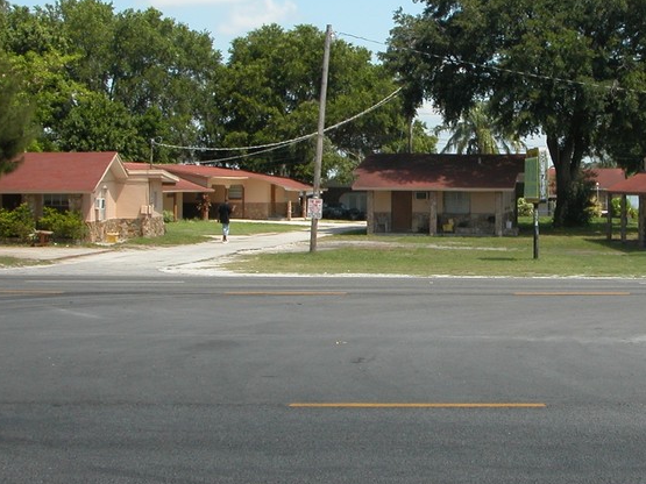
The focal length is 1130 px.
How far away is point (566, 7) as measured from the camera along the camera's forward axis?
177 feet

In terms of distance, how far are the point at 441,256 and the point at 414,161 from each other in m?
20.4

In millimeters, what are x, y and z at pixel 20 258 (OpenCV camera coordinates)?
(-10067, 517, 39533)

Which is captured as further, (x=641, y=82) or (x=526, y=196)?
(x=641, y=82)

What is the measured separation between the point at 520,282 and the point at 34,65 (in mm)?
51908

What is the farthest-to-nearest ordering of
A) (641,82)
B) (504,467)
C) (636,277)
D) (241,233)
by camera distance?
(241,233), (641,82), (636,277), (504,467)

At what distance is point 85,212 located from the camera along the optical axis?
49365mm

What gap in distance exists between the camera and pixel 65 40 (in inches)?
3162

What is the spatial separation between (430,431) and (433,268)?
2549 cm

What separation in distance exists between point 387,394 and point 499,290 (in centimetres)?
1448

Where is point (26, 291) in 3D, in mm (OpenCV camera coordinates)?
(-6132, 1000, 24595)

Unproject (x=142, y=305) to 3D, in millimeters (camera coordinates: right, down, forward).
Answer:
(-3224, 1127, 21092)

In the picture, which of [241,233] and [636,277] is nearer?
[636,277]

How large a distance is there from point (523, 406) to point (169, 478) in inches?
153

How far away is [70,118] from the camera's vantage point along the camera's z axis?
7498cm

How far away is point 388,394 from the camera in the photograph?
453 inches

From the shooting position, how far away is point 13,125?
3927cm

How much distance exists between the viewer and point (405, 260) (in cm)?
3843

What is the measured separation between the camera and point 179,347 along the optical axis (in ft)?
49.6

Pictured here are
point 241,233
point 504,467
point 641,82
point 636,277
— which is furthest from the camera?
point 241,233

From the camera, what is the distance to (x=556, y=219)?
63003 millimetres

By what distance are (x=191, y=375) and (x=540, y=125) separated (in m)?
45.7
